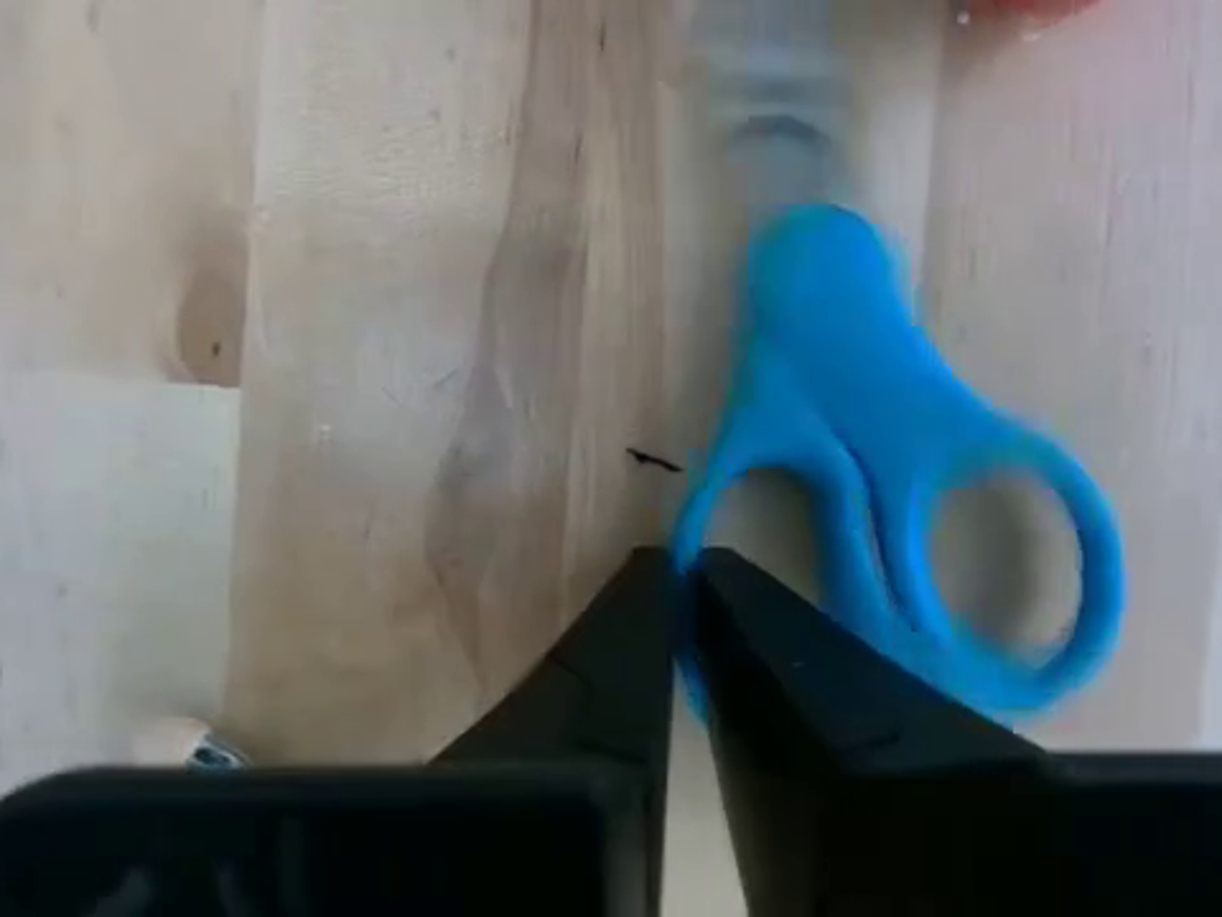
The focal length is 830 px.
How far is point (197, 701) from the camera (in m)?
0.099
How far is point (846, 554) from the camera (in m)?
0.097
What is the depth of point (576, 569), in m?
0.099
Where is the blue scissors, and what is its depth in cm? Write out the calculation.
Position in the image: (907, 485)
Edge pixels: (734, 378), (1125, 557)
Size in the image = √((1125 − 734)² + (557 − 378)²) = 430 px
Actual size ≈ 5.0 cm
Depth = focal length × actual size / size in the image = 830 × 5.0 / 430 = 9.7 cm
